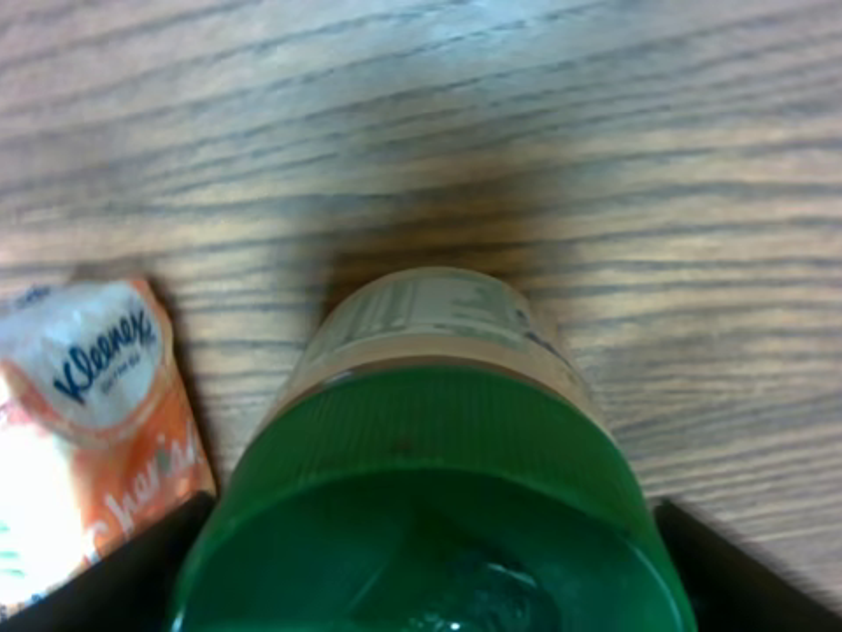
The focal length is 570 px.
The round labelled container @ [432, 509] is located 4 centimeters from the end effector's fingertips.
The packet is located 7 centimeters from the end effector's fingertips.
